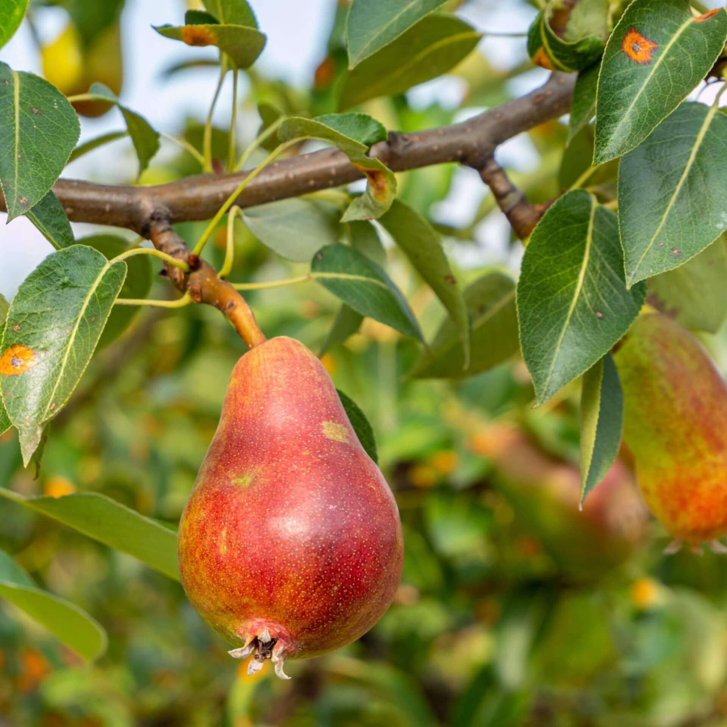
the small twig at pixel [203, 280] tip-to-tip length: 52mm
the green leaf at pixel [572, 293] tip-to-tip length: 68mm
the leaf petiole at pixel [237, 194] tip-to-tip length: 47mm
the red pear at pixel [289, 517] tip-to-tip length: 94mm
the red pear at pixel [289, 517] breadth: 59mm
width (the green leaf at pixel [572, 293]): 40mm
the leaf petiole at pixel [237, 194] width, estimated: 2mm
